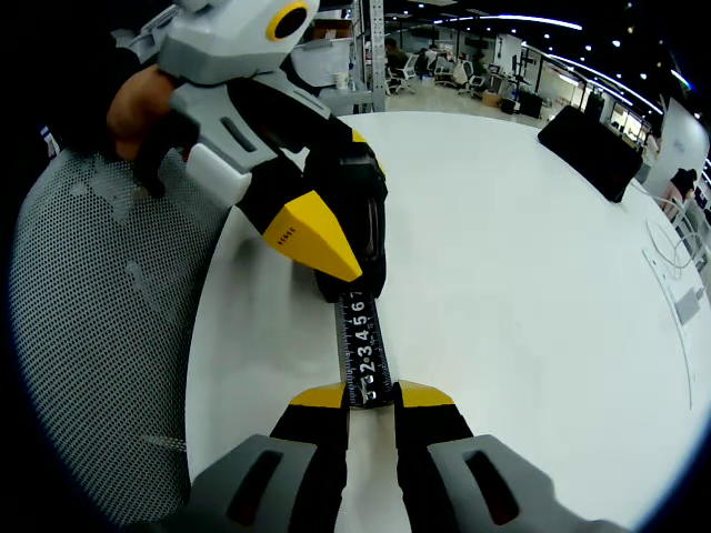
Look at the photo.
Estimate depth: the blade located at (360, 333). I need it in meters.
I'd estimate 0.132 meters.
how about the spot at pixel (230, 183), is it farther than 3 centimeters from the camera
yes
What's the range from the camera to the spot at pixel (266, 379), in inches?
About 5.0 inches.
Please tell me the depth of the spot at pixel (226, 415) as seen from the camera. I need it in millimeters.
Around 111 millimeters.
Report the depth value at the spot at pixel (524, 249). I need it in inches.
Maybe 7.0 inches.
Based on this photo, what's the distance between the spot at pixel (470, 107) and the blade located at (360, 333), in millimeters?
They're about 3895 millimeters apart.
